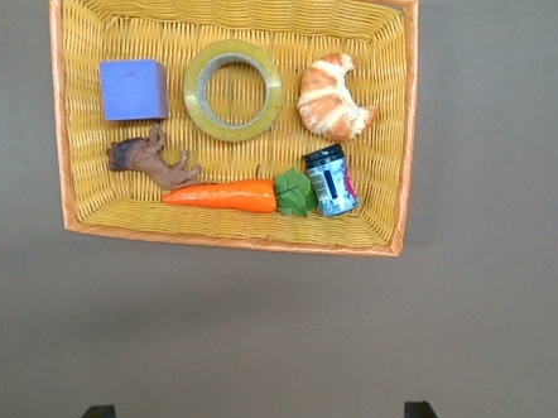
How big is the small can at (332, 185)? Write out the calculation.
Actual span ≈ 7.8 cm
Edge pixels: (320, 149), (342, 212)
Span in pixels = √((342 − 320)² + (212 − 149)²) = 67 px
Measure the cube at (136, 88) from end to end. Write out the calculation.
Actual span ≈ 6.9 cm
Edge pixels: (102, 91), (166, 87)
Span in pixels = √((166 − 102)² + (91 − 87)²) = 64 px
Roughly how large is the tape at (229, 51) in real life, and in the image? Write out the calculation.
Actual span ≈ 11.2 cm
Edge pixels: (232, 39), (232, 140)
Span in pixels = 140 − 39 = 101 px
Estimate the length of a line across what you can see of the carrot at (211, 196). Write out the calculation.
Actual span ≈ 13.8 cm
Edge pixels: (163, 196), (274, 196)
Span in pixels = 274 − 163 = 111 px
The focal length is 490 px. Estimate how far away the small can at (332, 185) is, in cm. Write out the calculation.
Depth = focal length × actual span ÷ span in pixels = 490 × 7.8 ÷ 67 = 57.0 cm
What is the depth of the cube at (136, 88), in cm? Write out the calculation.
Depth = focal length × actual span ÷ span in pixels = 490 × 6.9 ÷ 64 = 52.8 cm
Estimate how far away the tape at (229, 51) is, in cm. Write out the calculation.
Depth = focal length × actual span ÷ span in pixels = 490 × 11.2 ÷ 101 = 54.3 cm
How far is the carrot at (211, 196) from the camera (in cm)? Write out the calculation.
Depth = focal length × actual span ÷ span in pixels = 490 × 13.8 ÷ 111 = 60.9 cm
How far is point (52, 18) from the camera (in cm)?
51.0
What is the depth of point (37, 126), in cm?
60.1
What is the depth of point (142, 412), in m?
0.657
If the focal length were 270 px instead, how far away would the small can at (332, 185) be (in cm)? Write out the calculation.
Depth = focal length × actual span ÷ span in pixels = 270 × 7.8 ÷ 67 = 31.4 cm
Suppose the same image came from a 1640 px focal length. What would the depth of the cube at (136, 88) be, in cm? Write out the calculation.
Depth = focal length × actual span ÷ span in pixels = 1640 × 6.9 ÷ 64 = 176.8 cm
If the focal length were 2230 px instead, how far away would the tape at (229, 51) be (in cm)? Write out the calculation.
Depth = focal length × actual span ÷ span in pixels = 2230 × 11.2 ÷ 101 = 247.3 cm
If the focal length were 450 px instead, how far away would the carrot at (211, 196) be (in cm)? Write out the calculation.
Depth = focal length × actual span ÷ span in pixels = 450 × 13.8 ÷ 111 = 55.9 cm
